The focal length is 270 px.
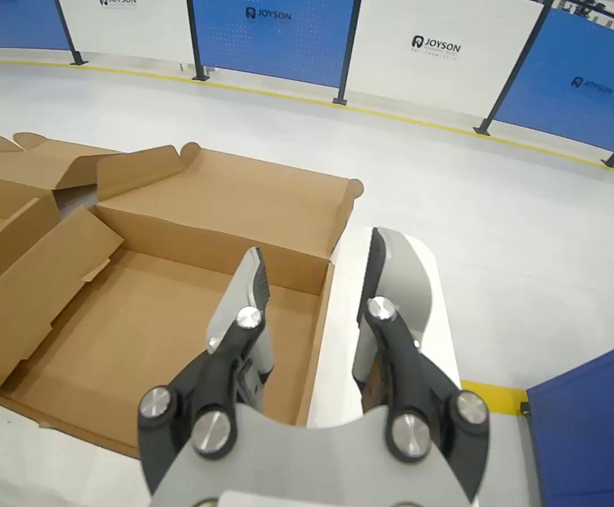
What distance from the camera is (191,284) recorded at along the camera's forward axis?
34.4cm

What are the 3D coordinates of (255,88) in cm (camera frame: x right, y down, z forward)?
(-53.2, -178.2, 284.4)

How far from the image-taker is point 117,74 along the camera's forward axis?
2841 mm

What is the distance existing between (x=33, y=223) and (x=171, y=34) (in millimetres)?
3290

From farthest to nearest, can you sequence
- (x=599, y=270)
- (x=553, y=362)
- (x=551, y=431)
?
(x=599, y=270)
(x=553, y=362)
(x=551, y=431)

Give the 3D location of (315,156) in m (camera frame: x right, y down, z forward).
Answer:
(0.081, -0.738, 2.042)

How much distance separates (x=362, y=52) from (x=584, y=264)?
241.6 centimetres

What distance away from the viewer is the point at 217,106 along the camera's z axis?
2.48 m

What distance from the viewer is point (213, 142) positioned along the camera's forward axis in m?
2.02

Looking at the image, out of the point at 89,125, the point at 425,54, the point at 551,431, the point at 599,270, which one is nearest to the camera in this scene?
the point at 551,431

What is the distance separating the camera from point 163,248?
34.8cm

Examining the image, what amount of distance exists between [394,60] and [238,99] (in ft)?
5.00

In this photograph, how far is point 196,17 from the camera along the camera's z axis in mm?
2398

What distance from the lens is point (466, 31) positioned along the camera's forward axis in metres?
2.14

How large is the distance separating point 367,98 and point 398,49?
1.629ft

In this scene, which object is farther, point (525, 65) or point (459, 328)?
point (525, 65)

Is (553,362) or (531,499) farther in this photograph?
(553,362)

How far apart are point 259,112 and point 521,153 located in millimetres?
2543

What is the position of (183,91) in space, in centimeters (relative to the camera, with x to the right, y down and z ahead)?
(-125.2, -165.9, 265.3)

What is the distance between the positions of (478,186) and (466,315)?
1.25 m

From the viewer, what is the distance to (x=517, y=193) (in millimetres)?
2020

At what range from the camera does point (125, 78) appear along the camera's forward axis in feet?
9.13

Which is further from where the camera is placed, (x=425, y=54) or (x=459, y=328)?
(x=425, y=54)
